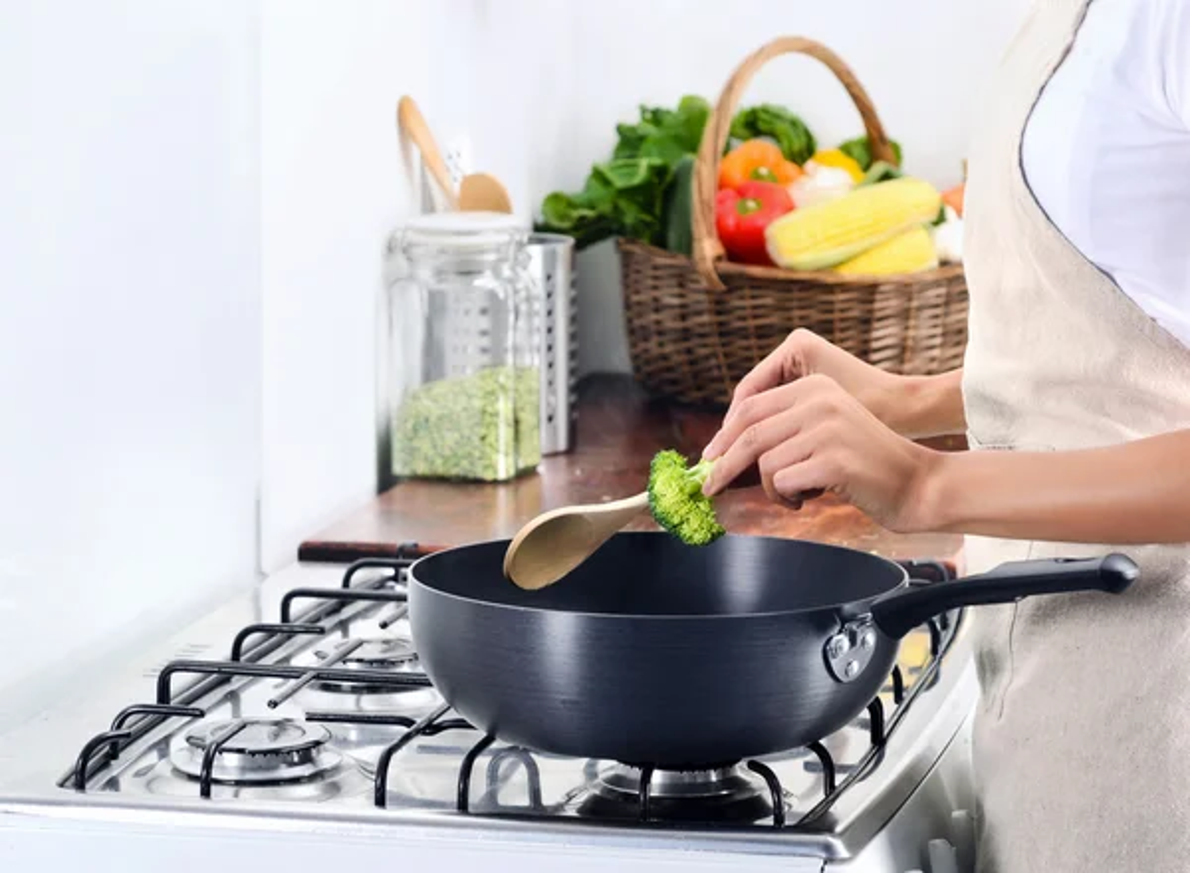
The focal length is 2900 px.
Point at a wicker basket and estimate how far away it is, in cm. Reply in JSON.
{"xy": [770, 304], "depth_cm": 264.7}
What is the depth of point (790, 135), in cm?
300.9
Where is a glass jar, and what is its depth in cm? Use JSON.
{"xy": [463, 350], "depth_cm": 234.9}
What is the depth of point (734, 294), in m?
2.665
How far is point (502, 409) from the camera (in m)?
2.341
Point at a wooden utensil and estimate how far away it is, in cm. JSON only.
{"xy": [588, 532], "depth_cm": 166.0}
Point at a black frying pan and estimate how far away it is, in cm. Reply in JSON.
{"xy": [689, 641], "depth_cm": 150.2}
